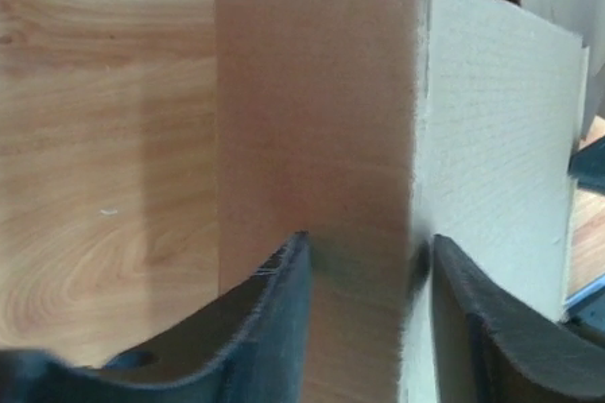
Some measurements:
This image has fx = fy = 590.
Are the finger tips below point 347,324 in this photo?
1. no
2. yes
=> 1
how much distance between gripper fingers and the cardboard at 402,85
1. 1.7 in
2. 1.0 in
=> 1
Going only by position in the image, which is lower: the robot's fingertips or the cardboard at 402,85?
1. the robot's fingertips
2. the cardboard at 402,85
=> 1
